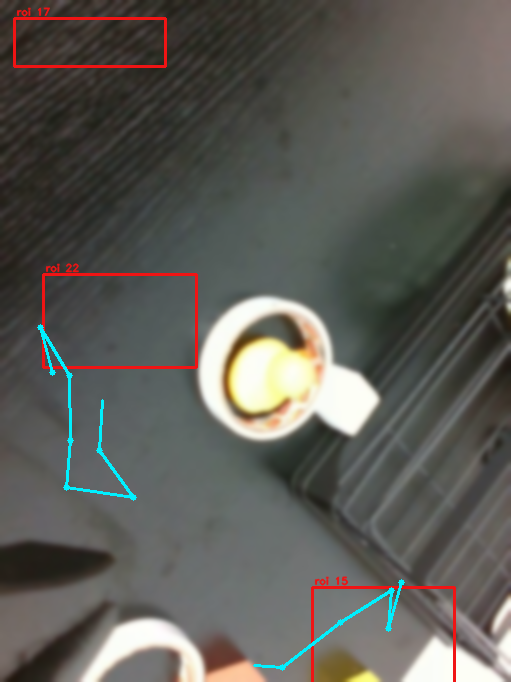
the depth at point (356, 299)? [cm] 46.7 centimeters
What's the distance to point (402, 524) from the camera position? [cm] 54.6 centimeters
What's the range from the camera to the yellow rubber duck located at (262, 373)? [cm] 41.0 centimeters
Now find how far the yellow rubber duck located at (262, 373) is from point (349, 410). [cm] 8.1 centimeters
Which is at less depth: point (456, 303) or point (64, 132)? Point (64, 132)
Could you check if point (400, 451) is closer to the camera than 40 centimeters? No
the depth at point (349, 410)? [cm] 45.3 centimeters
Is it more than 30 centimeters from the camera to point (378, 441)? Yes
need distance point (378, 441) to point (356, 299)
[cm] 10.5 centimeters
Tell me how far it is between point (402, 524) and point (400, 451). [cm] 7.4 centimeters
